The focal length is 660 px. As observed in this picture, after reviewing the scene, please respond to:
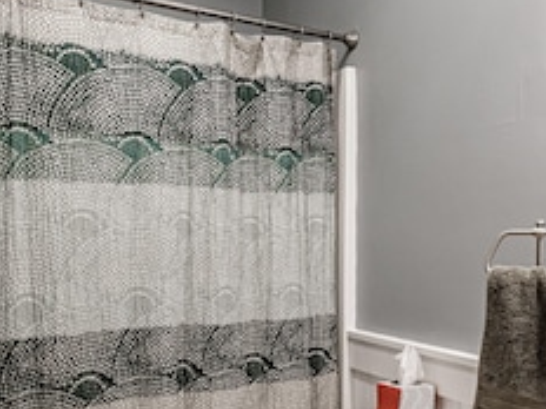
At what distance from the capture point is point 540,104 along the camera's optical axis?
1391mm

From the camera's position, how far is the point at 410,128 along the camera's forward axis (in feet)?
6.02

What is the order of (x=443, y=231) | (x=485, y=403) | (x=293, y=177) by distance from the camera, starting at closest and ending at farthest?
1. (x=485, y=403)
2. (x=443, y=231)
3. (x=293, y=177)

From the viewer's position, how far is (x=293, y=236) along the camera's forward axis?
208cm

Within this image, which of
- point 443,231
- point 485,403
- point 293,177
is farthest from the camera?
point 293,177

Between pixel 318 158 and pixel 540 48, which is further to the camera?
pixel 318 158

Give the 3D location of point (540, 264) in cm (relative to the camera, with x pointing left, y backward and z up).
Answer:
(-58, -133, -13)

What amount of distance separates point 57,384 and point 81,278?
27 centimetres

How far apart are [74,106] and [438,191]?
3.18 ft

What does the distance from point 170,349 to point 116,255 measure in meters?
0.30

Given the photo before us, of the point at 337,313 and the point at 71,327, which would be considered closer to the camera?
the point at 71,327

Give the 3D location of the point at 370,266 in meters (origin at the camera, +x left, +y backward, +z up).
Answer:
(-0.31, -2.02, -0.20)

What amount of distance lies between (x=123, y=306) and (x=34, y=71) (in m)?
0.63

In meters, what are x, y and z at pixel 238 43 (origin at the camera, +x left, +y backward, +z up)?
(0.08, -2.04, 0.47)

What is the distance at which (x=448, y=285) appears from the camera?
165 centimetres

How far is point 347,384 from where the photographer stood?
2.09m

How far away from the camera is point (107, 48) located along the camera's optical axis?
1879mm

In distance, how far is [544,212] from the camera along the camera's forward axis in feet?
4.49

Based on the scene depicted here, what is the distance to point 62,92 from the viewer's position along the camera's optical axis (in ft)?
6.01

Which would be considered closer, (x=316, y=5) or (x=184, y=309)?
(x=184, y=309)

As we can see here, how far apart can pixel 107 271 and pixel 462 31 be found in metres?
1.12

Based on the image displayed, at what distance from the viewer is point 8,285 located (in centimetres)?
175

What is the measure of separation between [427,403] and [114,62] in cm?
122
